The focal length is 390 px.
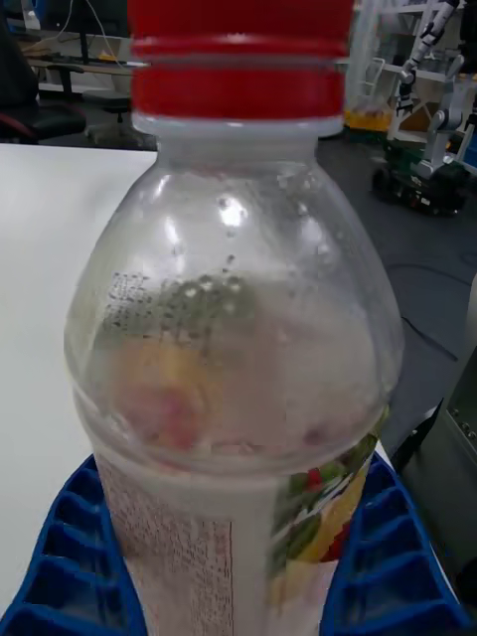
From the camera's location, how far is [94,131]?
3.337m

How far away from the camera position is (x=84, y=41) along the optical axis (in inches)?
106.17

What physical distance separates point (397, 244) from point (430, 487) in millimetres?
2290

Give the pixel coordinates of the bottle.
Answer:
(234, 378)

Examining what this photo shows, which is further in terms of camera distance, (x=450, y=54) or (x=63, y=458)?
(x=450, y=54)

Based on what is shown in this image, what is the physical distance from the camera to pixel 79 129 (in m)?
2.339

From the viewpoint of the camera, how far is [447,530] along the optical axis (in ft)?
1.116

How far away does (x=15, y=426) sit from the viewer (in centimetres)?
22.9

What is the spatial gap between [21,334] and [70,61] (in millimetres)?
3221

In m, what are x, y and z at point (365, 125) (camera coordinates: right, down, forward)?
(1.404, -2.134, 4.254)

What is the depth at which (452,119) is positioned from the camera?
2842mm

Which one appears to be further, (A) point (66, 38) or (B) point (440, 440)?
(A) point (66, 38)

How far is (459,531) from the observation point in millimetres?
328

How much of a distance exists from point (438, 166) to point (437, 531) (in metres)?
3.312

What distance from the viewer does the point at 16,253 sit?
388 mm

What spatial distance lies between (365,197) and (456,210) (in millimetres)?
696

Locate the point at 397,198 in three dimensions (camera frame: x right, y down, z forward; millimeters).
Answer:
(1287, -982, 3130)

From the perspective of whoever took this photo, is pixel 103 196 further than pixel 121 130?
No
